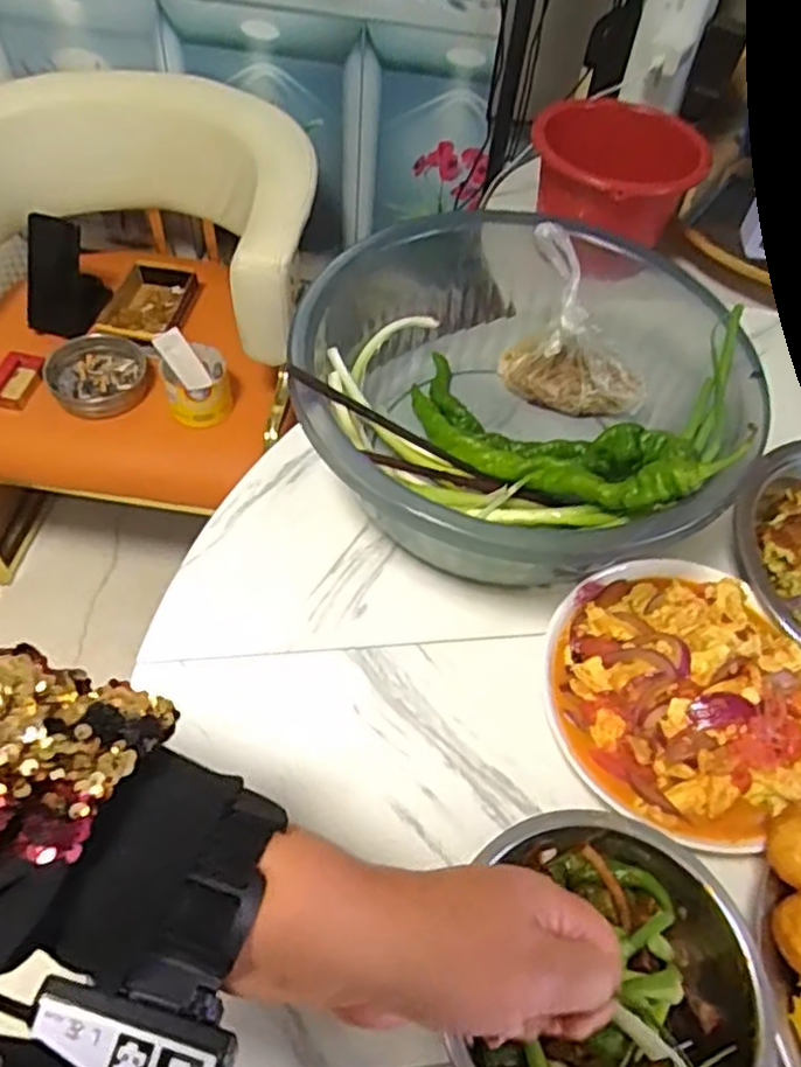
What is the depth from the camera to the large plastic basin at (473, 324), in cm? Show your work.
Edges: (291, 399), (769, 399)
Actual span across the view ≈ 38.4 cm
Span in the image = 769 - 291 = 478 px
Focal length ≈ 760 px
Depth = focal length × actual span / span in the image = 760 × 38.4 / 478 = 61.1 cm
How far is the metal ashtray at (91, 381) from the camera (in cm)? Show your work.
Edges: (42, 376), (153, 376)
Actual span across the view ≈ 16.2 cm
Span in the image = 153 - 42 = 111 px
Depth = focal length × actual span / span in the image = 760 × 16.2 / 111 = 110.9 cm
